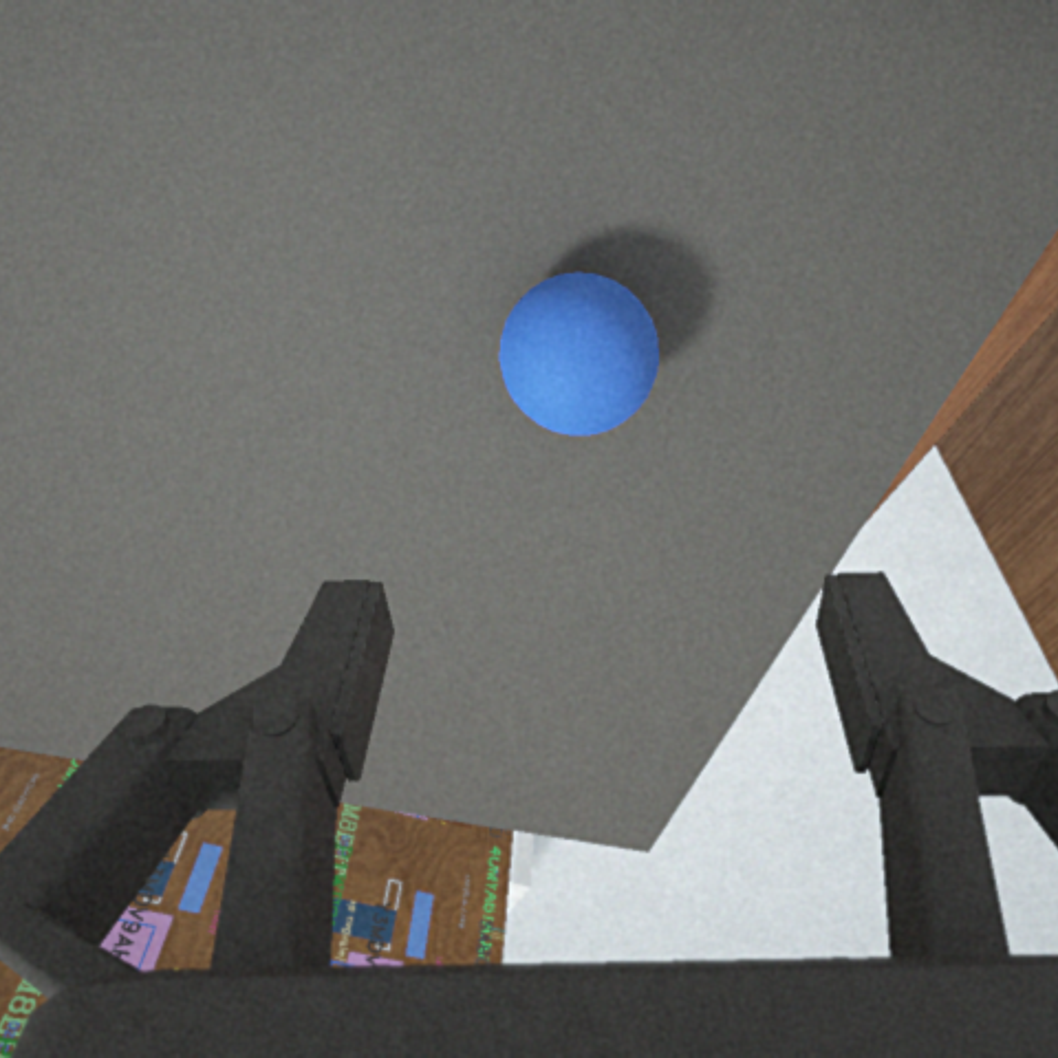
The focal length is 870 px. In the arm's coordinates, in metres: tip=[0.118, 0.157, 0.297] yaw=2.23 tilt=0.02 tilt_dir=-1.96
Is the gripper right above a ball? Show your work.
Ball: at (578, 353)
Going straight down, the gripper lands at: (602, 143)
Error right in the image ≈ -0.009 m
Error up in the image ≈ -0.050 m
Image right, in the arm's axes = (cos(yaw), sin(yaw)) = (cos(2.23), sin(2.23)) = (-0.612, 0.790)
Image up, in the arm's axes = (-sin(yaw), cos(yaw)) = (-0.790, -0.612)
Move = error right * image right + error up * image up = -0.009 * (-0.612, 0.790) + (-0.050) * (-0.790, -0.612) = (0.045, 0.023) m
Target = tip + move = (0.118, 0.157) + (0.045, 0.023) = (0.163, 0.180) m
Length of the move = sqrt(0.045^2 + 0.023^2) = 0.051 m
Lined up (within 0.02 m)? 0.051 >= 0.02, so no
